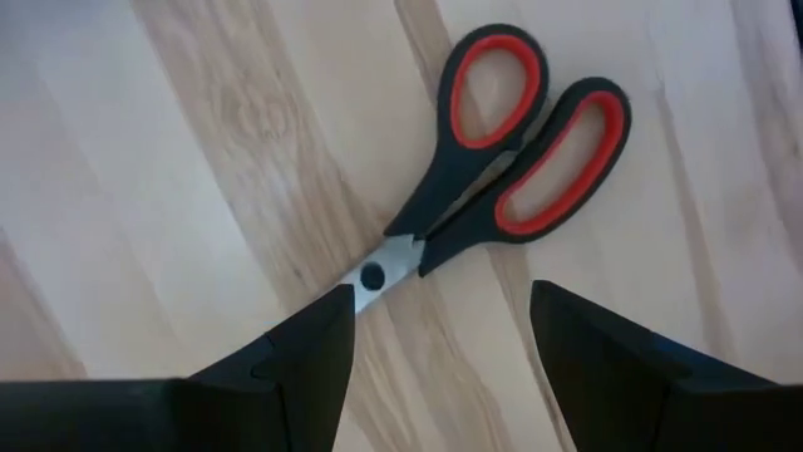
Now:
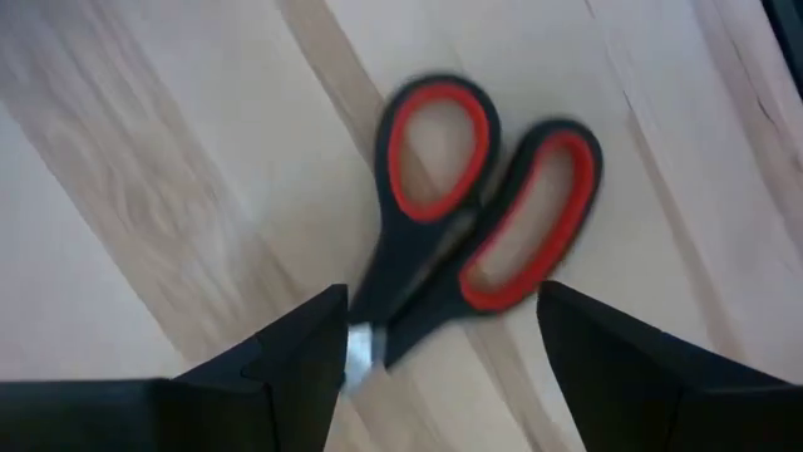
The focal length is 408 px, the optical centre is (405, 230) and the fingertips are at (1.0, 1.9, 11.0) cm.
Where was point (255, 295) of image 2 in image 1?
[316, 198]
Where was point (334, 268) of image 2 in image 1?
[387, 184]
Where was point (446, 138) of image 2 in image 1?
[500, 84]
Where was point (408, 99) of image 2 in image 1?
[473, 47]
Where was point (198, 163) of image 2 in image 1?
[285, 74]
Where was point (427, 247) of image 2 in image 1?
[469, 177]
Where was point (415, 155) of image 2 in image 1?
[472, 95]
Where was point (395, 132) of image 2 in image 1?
[458, 74]
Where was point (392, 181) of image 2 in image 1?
[450, 117]
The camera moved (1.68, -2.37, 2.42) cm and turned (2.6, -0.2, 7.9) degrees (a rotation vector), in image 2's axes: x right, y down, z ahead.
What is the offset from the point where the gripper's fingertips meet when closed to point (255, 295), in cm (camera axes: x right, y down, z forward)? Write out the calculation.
Same point in image 1: (316, 198)
Lens distortion: small
Corrected for the turn = (316, 198) rotated by (-2.6, 0.2, -7.9) degrees = (315, 229)
Shift in y = 229 − 295 = -66 px
Pixels from centre = 229 − 230 = -1 px
Depth = (focal length × move down − pixels from centre × move ahead) / shift = (408 × (-2.37) − (-1) × 2.42) / (-66) = (-966.96 − (-2.42)) / (-66) = -964.54 / (-66) = 14.6 cm
Right of the camera = (x − centre x) × depth / focal length = (255 − 405) × 14.6 / 408 = -5.4 cm
Down from the camera = (y − centre y) × depth / focal length = (295 − 230) × 14.6 / 408 = 2.3 cm
From the fingertips = (right, down, depth) − fingertips = (-5.4, 2.3, 14.6) − (1.0, 1.9, 11.0) = (-6.4, 0.4, 3.6) cm
Would closing now pinch that exact spot? no
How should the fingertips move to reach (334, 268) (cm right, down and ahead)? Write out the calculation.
Same point in image 1: (387, 184)
Lens distortion: small
Corrected for the turn = (387, 184) rotated by (-2.6, 0.2, -7.9) degrees = (384, 205)
Shift in y = 205 − 268 = -63 px
Pixels from centre = 205 − 230 = -25 px
Depth = (focal length × move down − pixels from centre × move ahead) / shift = (408 × (-2.37) − (-25) × 2.42) / (-63) = (-966.96 − (-60.5)) / (-63) = -906.46 / (-63) = 14.4 cm
Right of the camera = (x − centre x) × depth / focal length = (334 − 405) × 14.4 / 408 = -2.5 cm
Down from the camera = (y − centre y) × depth / focal length = (268 − 230) × 14.4 / 408 = 1.3 cm
From the fingertips = (right, down, depth) − fingertips = (-2.5, 1.3, 14.4) − (1.0, 1.9, 11.0) = (-3.5, -0.6, 3.4) cm
Would closing now pinch that exact spot? no
